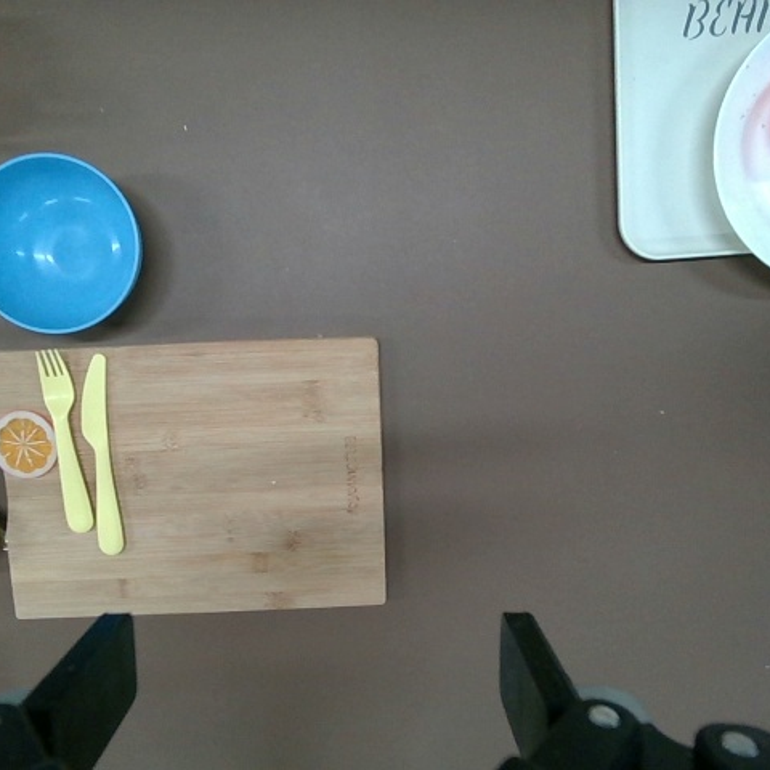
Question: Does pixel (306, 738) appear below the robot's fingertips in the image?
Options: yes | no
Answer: yes

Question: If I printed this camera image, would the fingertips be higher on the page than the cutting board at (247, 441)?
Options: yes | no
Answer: no

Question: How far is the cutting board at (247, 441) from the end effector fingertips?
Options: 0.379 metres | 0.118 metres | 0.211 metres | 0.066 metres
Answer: 0.379 metres

